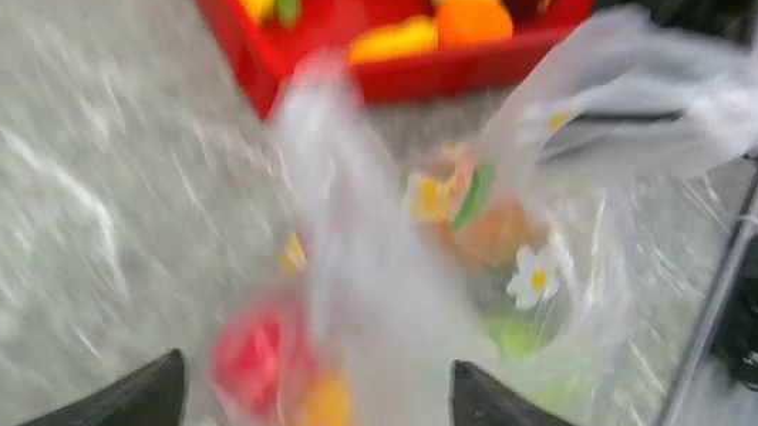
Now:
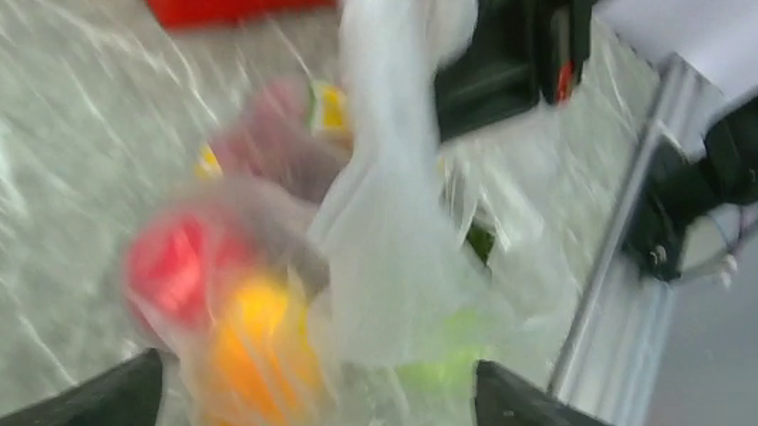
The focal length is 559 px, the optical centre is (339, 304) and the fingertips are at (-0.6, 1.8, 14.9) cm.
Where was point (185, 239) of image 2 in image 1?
[264, 334]
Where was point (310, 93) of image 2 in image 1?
[400, 181]
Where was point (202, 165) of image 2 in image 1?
[288, 253]
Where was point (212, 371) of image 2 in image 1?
out of view
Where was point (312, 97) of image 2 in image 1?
[401, 185]
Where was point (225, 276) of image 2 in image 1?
[296, 374]
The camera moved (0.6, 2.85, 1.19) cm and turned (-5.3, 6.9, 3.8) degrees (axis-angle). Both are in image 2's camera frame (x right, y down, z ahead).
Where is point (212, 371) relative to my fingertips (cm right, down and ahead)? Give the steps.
Same point in image 1: out of view, so can't triangulate
Estimated depth ≈ 29.9 cm
Right of the camera = (x − centre x) × depth / focal length = (212 − 339) × 29.9 / 559 = -6.8 cm
Down from the camera = (y − centre y) × depth / focal length = (371 − 304) × 29.9 / 559 = 3.6 cm
Offset = (right, down, depth) − fingertips = (-6.8, 3.6, 29.9) − (-0.6, 1.8, 14.9) = (-6.2, 1.8, 15.0) cm
Between the fingers? no
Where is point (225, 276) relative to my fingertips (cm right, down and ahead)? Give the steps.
Same point in image 1: (296, 374)
Lens distortion: small
With the camera's turn undone = (296, 374) rotated by (5.3, -6.9, -3.8) degrees = (231, 328)
Disparity in y = 328 − 276 = 52 px
Pixels from centre = 328 − 304 = 24 px
Depth = (focal length × move down − pixels from centre × move ahead) / disparity = (559 × 2.85 − 24 × 1.19) / 52 = (1593.15 − 28.56) / 52 = 1564.59 / 52 = 30.1 cm
Right of the camera = (x − centre x) × depth / focal length = (225 − 339) × 30.1 / 559 = -6.1 cm
Down from the camera = (y − centre y) × depth / focal length = (276 − 304) × 30.1 / 559 = -1.5 cm
Offset = (right, down, depth) − fingertips = (-6.1, -1.5, 30.1) − (-0.6, 1.8, 14.9) = (-5.5, -3.3, 15.2) cm
Between the fingers? no
